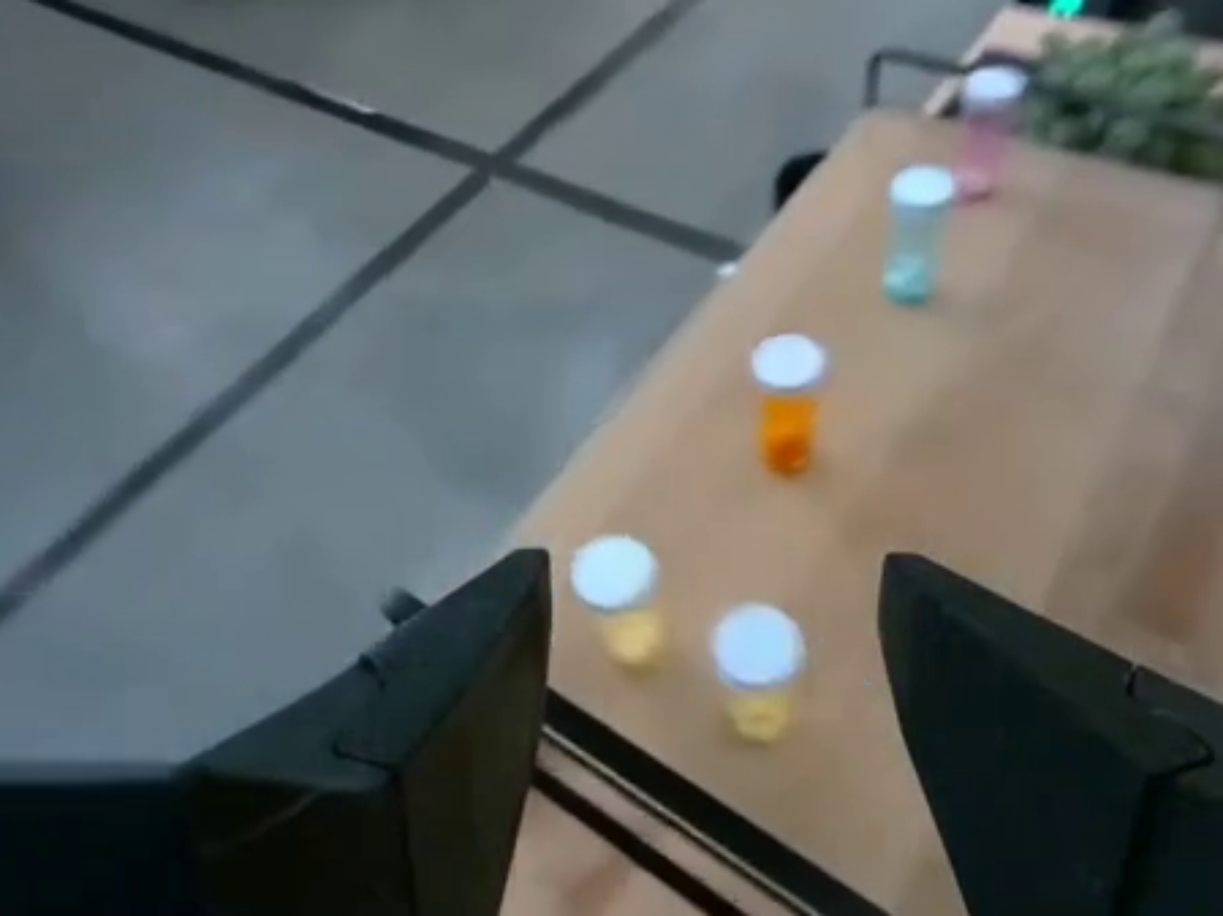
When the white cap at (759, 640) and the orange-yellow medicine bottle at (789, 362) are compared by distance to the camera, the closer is the white cap.
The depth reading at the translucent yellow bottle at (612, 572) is two hundred eighty-six millimetres.
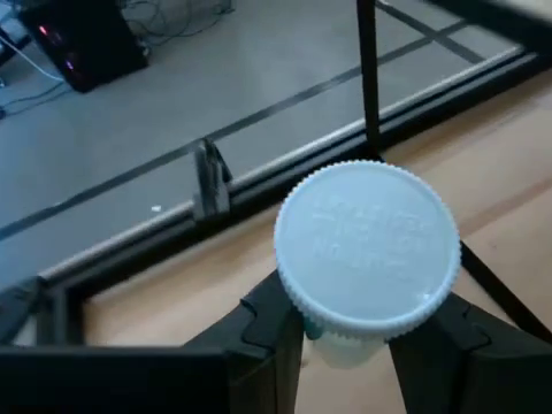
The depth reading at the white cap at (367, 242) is sixty-five millimetres.
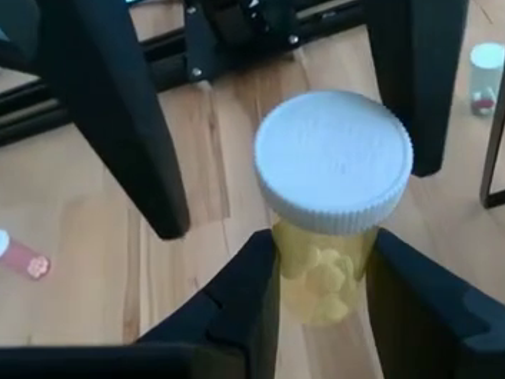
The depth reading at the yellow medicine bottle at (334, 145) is seventy-eight millimetres.
